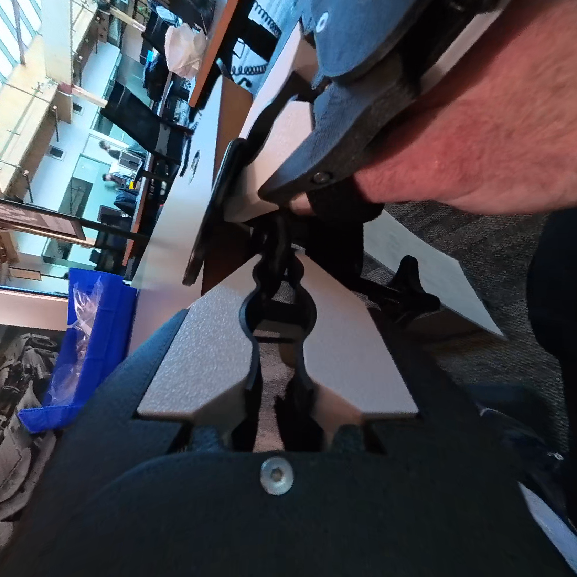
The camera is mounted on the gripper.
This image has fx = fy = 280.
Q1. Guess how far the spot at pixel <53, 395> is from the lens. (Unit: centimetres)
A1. 39 cm

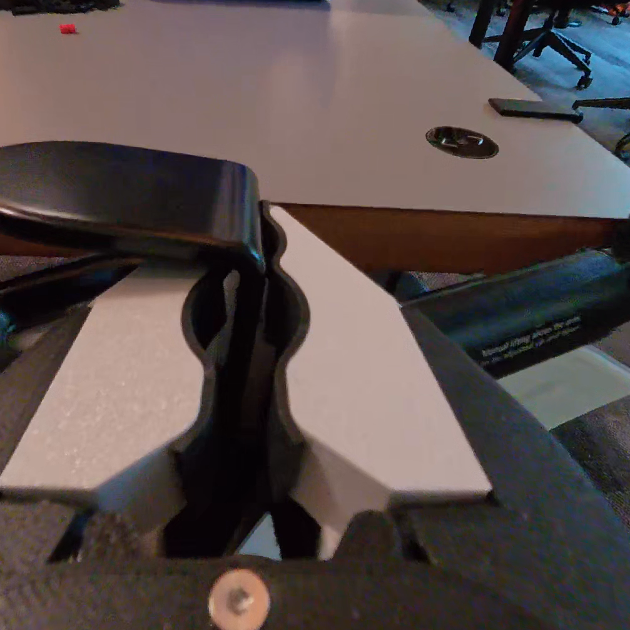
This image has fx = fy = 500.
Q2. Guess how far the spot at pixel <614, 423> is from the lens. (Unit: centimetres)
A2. 117 cm

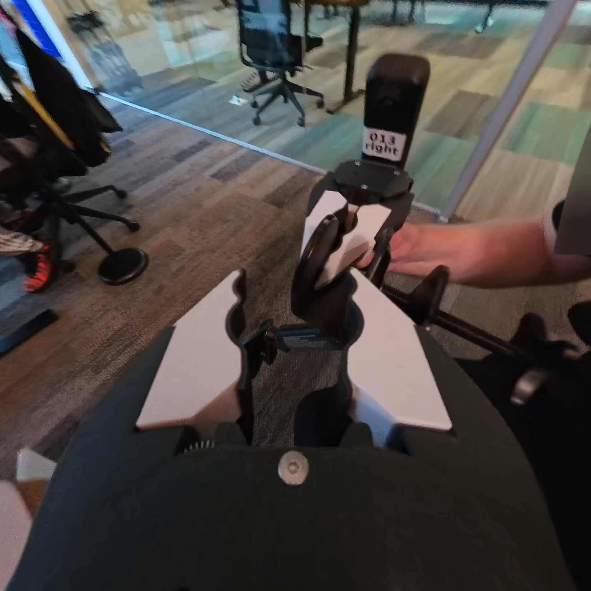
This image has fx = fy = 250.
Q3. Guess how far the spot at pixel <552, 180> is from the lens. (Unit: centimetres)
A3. 151 cm

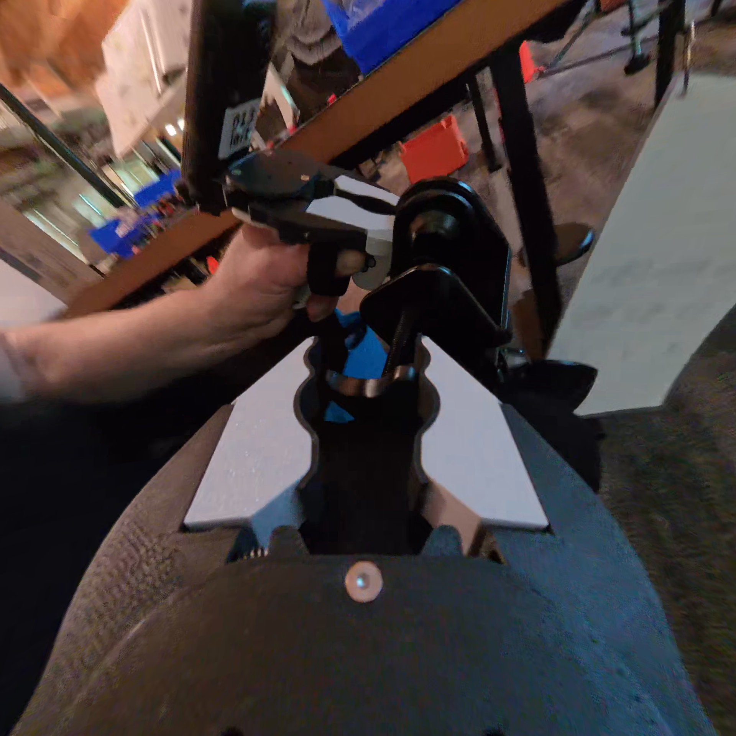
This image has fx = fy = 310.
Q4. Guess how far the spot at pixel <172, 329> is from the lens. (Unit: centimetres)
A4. 26 cm

